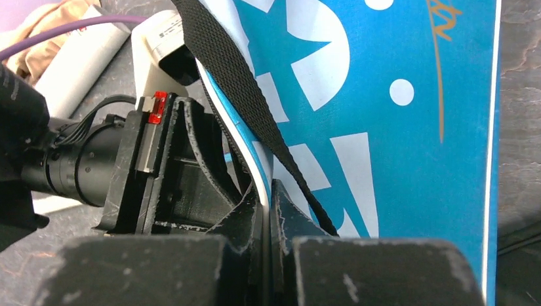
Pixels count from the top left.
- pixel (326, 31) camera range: 20 centimeters
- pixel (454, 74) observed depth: 20 centimeters
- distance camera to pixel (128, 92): 46 centimeters
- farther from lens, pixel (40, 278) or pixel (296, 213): Pixel (40, 278)
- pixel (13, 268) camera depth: 50 centimeters
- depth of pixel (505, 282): 19 centimeters
